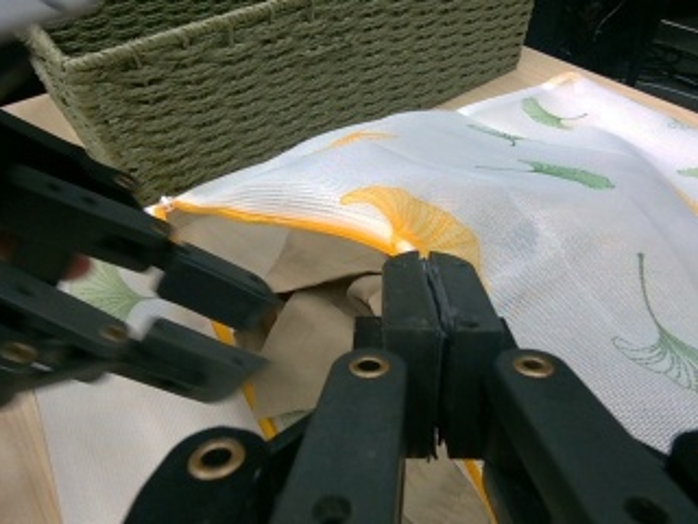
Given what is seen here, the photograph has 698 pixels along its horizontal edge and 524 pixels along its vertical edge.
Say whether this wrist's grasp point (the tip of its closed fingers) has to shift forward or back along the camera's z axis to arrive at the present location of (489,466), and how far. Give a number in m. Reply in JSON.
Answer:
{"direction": "back", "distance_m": 0.035}

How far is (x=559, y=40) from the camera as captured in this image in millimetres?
1649

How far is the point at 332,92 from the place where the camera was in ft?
1.11

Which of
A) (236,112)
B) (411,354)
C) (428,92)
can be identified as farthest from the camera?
(428,92)

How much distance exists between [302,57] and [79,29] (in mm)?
271

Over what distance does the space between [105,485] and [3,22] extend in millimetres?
184

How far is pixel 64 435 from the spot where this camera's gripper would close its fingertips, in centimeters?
20.4

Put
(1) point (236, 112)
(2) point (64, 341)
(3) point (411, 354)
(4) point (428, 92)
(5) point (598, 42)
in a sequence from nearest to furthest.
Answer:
(3) point (411, 354) → (2) point (64, 341) → (1) point (236, 112) → (4) point (428, 92) → (5) point (598, 42)

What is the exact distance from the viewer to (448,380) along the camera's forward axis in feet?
0.26

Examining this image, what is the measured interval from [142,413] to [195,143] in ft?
0.52

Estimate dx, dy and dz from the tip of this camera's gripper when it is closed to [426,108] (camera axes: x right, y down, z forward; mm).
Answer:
(51, -140, 297)

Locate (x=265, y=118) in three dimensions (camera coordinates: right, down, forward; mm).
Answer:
(-55, -94, 316)

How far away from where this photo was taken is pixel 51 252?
0.540 feet

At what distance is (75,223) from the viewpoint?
0.16 meters

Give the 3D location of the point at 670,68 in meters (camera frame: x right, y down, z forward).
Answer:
(1.182, -0.710, 1.647)

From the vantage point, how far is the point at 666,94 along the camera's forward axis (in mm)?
1537

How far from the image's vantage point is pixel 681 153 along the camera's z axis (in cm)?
34.7

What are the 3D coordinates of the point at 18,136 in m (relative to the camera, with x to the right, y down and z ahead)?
(-0.106, -0.040, 0.160)

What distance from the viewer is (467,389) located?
0.259ft

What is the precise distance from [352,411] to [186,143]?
267 millimetres

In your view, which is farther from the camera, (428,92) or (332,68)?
(428,92)

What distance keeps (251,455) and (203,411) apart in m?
0.19

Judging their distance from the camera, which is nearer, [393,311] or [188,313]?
[393,311]

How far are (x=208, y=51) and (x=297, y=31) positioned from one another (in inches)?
2.30

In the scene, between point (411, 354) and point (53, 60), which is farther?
point (53, 60)

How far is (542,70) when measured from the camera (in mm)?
453

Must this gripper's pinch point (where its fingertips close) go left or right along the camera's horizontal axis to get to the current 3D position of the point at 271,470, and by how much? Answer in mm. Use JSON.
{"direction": "left", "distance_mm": 27}
